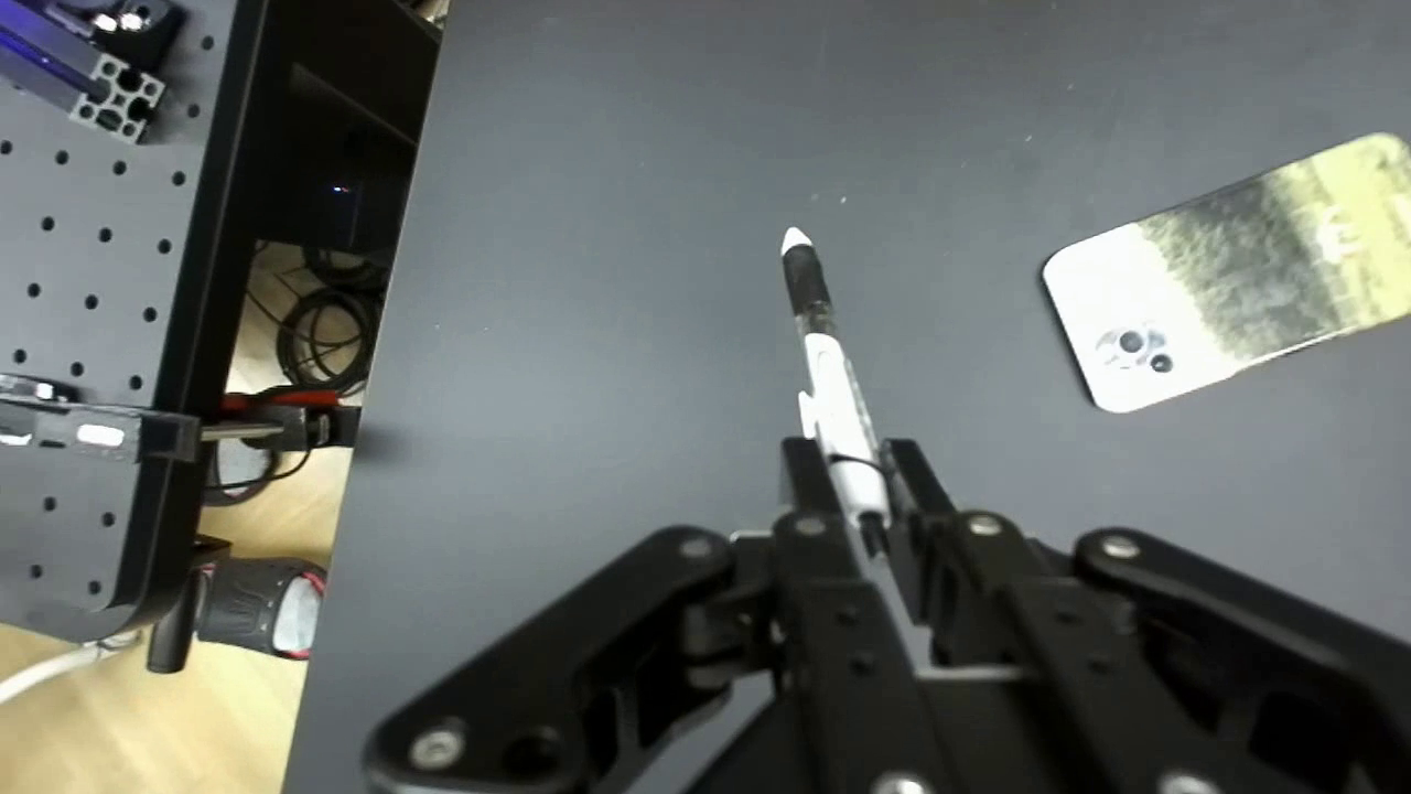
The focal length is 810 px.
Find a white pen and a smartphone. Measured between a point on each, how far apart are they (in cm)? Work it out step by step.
White pen: pixel (837, 387), depth ≈ 17.7 cm
Smartphone: pixel (1169, 280), depth ≈ 34.4 cm
Gap in the image plane ≈ 17.4 cm
Depth gap = 34.4 − 17.7 = 16.7 cm
Straight-line distance = √(gap in the image plane² + depth gap²) = √(17.4² + 16.7²) = 24.1 cm
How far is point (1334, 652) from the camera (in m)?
0.097
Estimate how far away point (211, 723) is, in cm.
118.2
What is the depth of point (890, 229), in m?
0.368
